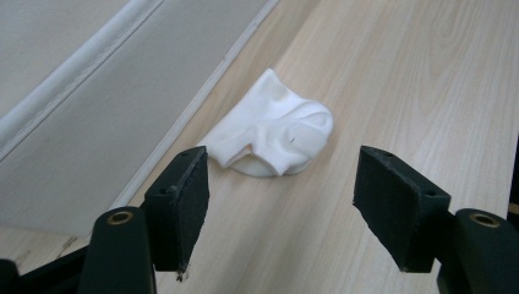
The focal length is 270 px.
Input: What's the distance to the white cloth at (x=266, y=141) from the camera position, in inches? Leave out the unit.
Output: 7.5
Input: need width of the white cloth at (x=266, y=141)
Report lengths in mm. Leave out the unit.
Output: 71
